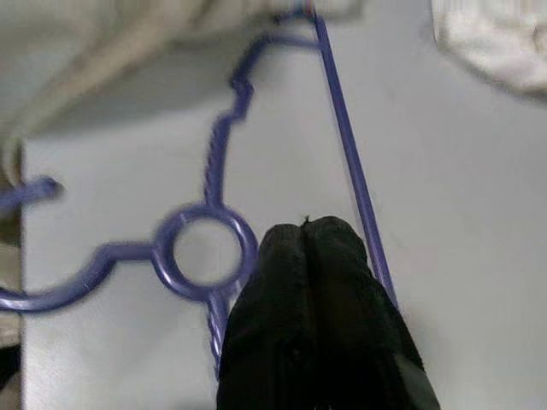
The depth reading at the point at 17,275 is 12.9 centimetres.
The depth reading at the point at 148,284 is 13.6 centimetres.
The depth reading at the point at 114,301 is 13.1 centimetres.
